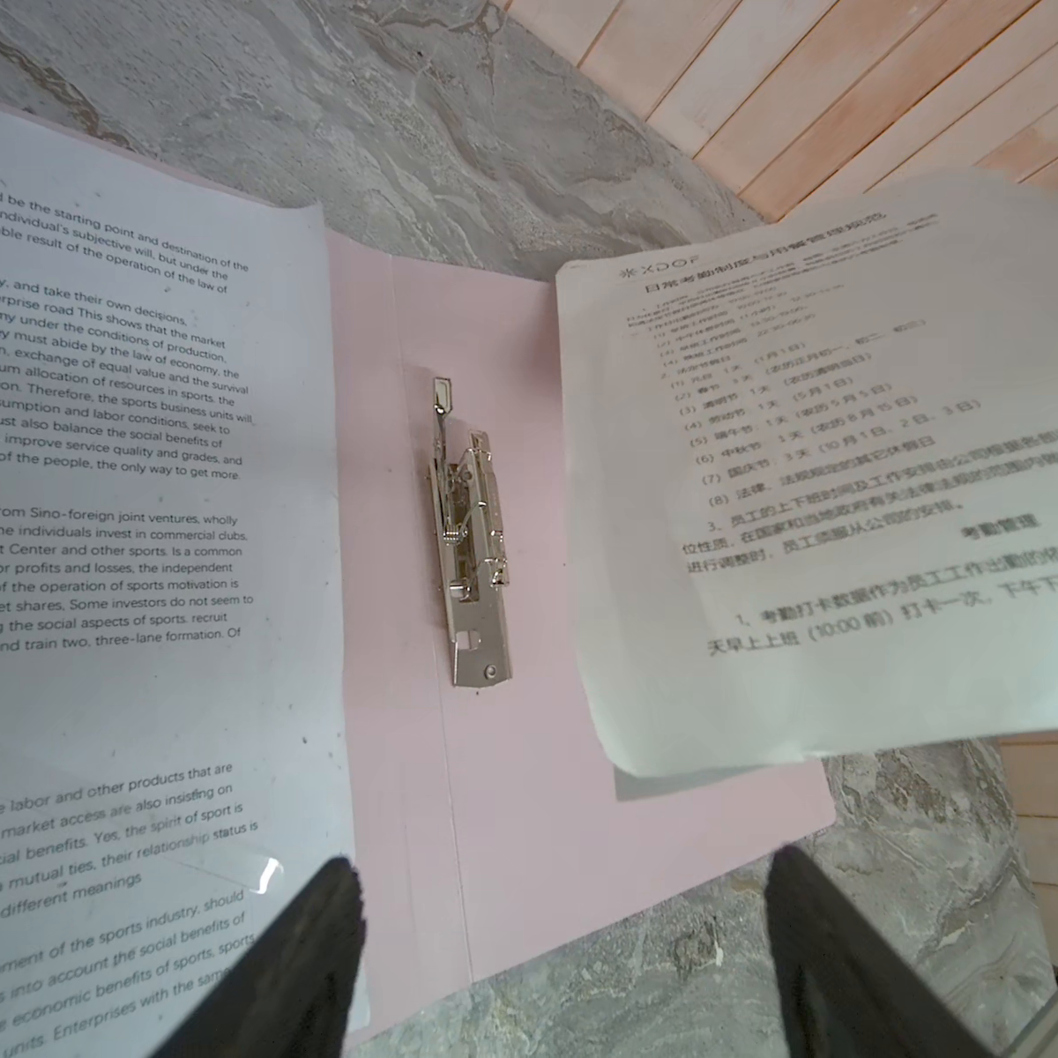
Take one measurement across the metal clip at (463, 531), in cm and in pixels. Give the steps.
True size ≈ 3.0 cm
Edges: (435, 535), (502, 528)
Size in pixels = √((502 − 435)² + (535 − 528)²) = 67 px
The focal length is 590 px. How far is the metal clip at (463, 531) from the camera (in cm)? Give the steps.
Depth = focal length × true size / size in pixels = 590 × 3.0 / 67 = 26.4 cm
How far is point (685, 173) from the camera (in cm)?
50.9
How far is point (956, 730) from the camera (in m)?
0.135
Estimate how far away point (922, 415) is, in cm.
15.5
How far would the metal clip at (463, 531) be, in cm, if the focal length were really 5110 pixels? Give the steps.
Depth = focal length × true size / size in pixels = 5110 × 3.0 / 67 = 228.8 cm
